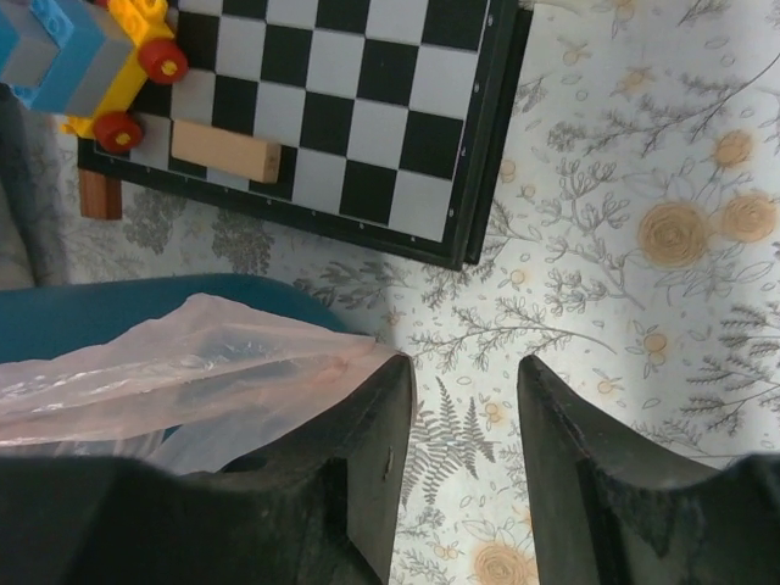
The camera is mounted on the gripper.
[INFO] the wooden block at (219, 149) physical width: 26 millimeters
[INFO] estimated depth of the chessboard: 312 millimeters
